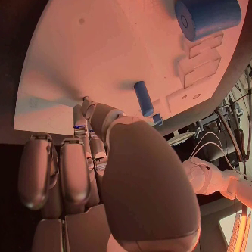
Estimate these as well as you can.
* **the small blue pin at (144, 99) camera range:** 5 inches
* **estimated depth of the spot at (153, 66):** 5 inches
* **lens-to-spot at (194, 96) distance:** 9 inches
* **sensor-to-spot at (168, 74) distance:** 6 inches
* **the spot at (185, 78) depth from viewpoint:** 5 inches
* **distance between the small blue pin at (144, 99) and the spot at (194, 96):** 7 inches
* **shallower of the spot at (56, 82) and the spot at (128, 85):** the spot at (56, 82)
* **depth to the spot at (71, 78):** 4 inches
